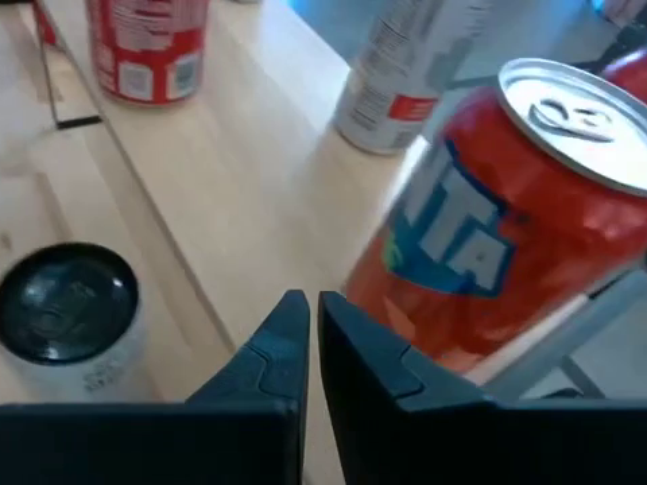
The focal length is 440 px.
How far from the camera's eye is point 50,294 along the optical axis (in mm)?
163

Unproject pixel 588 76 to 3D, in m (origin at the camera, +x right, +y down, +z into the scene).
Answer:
(0.079, -0.050, 0.138)

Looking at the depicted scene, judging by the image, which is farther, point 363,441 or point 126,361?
point 126,361

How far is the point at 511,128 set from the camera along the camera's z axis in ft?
0.372

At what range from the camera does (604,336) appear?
1707mm

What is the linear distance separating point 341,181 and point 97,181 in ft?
0.839

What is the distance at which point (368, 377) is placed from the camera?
0.067 meters

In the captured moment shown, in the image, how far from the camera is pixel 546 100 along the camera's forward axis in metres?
0.122

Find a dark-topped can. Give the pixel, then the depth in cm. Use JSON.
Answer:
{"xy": [65, 303], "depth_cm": 16.3}

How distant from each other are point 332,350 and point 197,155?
0.608 feet

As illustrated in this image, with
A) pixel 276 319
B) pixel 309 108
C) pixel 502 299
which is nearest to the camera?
pixel 276 319

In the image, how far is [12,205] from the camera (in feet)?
1.137

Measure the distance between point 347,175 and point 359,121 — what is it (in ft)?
0.114

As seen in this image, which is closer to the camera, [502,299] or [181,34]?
[502,299]

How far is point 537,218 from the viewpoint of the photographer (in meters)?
0.112

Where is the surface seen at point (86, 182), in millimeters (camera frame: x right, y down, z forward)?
(-220, -56, 385)

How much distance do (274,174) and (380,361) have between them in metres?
0.194

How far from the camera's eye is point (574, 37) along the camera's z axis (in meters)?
3.481

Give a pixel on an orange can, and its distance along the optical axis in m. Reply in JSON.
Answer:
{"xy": [519, 221], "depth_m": 0.115}
